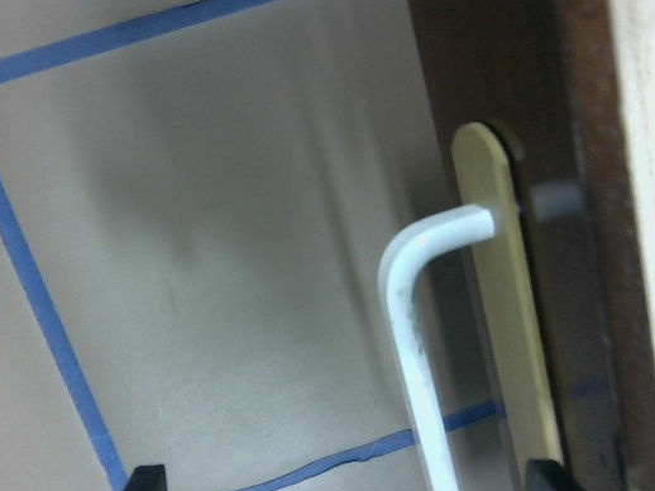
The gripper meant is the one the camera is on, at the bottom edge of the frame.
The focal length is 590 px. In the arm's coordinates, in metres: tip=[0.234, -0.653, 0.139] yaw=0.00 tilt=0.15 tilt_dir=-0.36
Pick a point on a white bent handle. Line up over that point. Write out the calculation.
White bent handle: pixel (460, 227)
Spot straight below the gripper: (281, 329)
Gap right in the image ≈ 0.031 m
Gap up in the image ≈ 0.067 m
Image right, in the arm's axes = (cos(yaw), sin(yaw)) = (cos(0.00), sin(0.00)) = (1.000, 0.000)
Image up, in the arm's axes = (-sin(yaw), cos(yaw)) = (0.000, 1.000)
Move = gap right · image right + gap up · image up = 0.031 · (1.000, 0.000) + 0.067 · (0.000, 1.000) = (0.031, 0.067) m
New position = tip + move = (0.234, -0.653) + (0.031, 0.067) = (0.265, -0.586) m
Distance to move = √(0.031² + 0.067²) = 0.074 m
Lined up before moving (within 0.02 m)? 0.074 ≥ 0.02, so no
